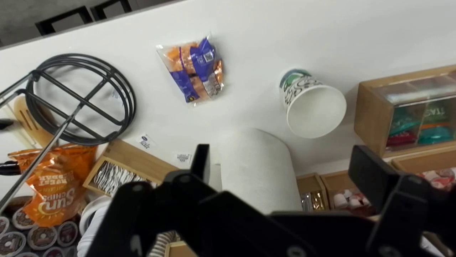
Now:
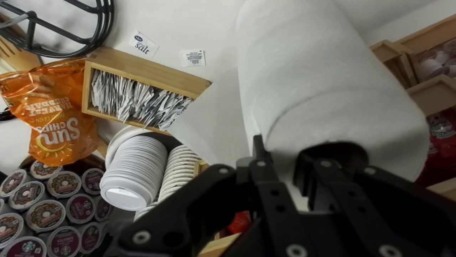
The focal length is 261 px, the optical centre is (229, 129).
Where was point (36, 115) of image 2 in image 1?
[44, 185]
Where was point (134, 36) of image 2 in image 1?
[142, 136]
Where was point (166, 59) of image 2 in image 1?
[160, 154]
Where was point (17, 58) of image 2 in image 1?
[39, 132]
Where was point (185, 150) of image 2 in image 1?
hidden
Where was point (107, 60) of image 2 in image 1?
[117, 154]
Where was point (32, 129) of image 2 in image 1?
[38, 196]
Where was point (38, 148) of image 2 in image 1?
[37, 211]
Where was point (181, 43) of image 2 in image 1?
[175, 147]
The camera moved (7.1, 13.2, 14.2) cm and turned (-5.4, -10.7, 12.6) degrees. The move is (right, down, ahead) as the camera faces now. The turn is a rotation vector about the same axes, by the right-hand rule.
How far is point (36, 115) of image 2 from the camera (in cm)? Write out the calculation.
In image 1: (44, 185)
Lens distortion: small
Corrected for the turn = (44, 185) rotated by (5.4, 10.7, -12.6) degrees = (123, 185)
Shift in x = 123 - 36 = 87 px
Pixels from centre = 123 - 229 = -106 px
Depth = (focal length * move right - pixels from centre * move ahead) / shift = (261 * 7.1 - (-106) * 14.2) / 87 = (1853.1 - (-1505.2)) / 87 = 3358.3 / 87 = 38.6 cm
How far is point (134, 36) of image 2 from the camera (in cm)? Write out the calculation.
In image 1: (142, 136)
Lens distortion: small
Corrected for the turn = (142, 136) rotated by (5.4, 10.7, -12.6) degrees = (194, 125)
Shift in y = 125 - 36 = 89 px
Pixels from centre = 125 - 129 = -4 px
Depth = (focal length * move down - pixels from centre * move ahead) / shift = (261 * 13.2 - (-4) * 14.2) / 89 = (3445.2 - (-56.8)) / 89 = 3502 / 89 = 39.3 cm
